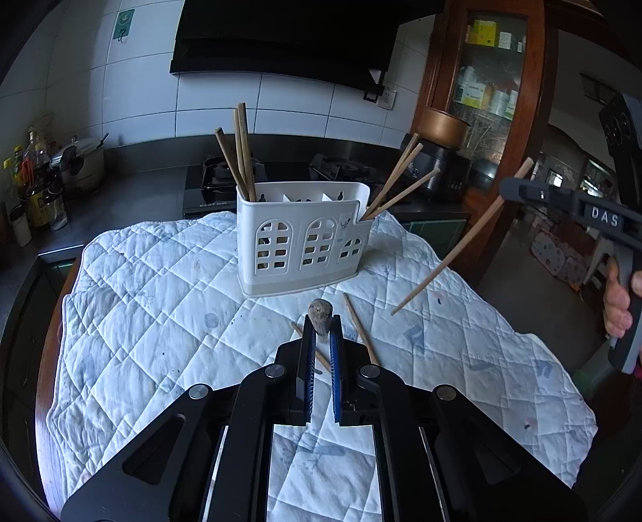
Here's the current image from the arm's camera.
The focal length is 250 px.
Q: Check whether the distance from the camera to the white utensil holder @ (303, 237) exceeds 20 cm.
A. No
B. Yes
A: B
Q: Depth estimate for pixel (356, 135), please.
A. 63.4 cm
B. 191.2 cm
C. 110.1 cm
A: C
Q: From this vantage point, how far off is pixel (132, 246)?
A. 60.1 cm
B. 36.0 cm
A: B
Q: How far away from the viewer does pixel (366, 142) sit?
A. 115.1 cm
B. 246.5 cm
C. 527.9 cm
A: A
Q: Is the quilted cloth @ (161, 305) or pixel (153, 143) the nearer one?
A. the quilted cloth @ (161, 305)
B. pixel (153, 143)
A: A
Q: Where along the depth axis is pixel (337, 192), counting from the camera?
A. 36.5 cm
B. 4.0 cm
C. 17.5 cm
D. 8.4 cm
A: A
